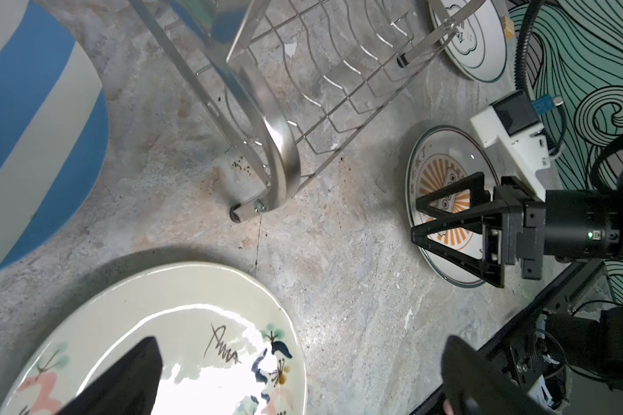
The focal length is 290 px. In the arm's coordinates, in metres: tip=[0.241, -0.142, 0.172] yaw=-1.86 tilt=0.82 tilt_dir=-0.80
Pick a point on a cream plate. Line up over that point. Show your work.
Cream plate: pixel (196, 320)
Spot straight below the gripper: (206, 294)
Error right in the image ≈ -0.005 m
Error up in the image ≈ -0.018 m
Image right, in the arm's axes = (cos(yaw), sin(yaw)) = (cos(-1.86), sin(-1.86)) = (-0.285, -0.958)
Image up, in the arm's axes = (-sin(yaw), cos(yaw)) = (0.958, -0.285)
Move = error right · image right + error up · image up = -0.005 · (-0.285, -0.958) + (-0.018) · (0.958, -0.285) = (-0.016, 0.010) m
New position = tip + move = (0.241, -0.142) + (-0.016, 0.010) = (0.225, -0.132) m
Distance to move = √((-0.016)² + 0.010²) = 0.019 m
Lined up before the move (within 0.02 m)? 0.019 < 0.02, so yes
